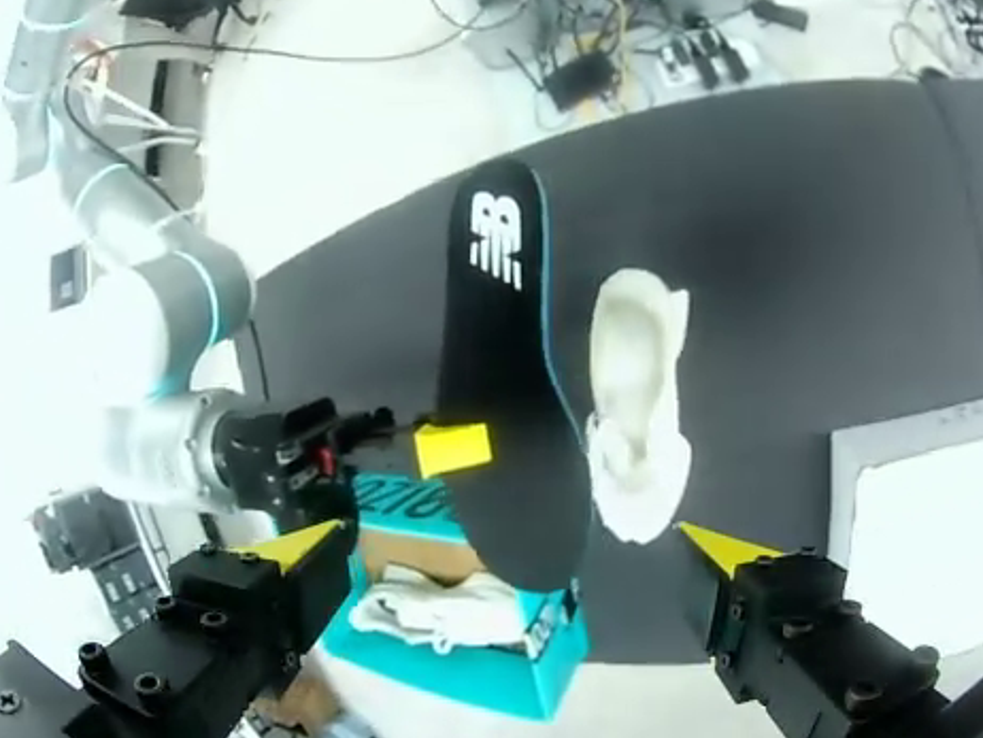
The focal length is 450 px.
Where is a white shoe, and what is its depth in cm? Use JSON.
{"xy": [635, 445], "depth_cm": 39.4}
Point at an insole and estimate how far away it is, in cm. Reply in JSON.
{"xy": [522, 509], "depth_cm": 25.3}
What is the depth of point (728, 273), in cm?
42.1
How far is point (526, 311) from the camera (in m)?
0.24
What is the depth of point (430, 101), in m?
1.37
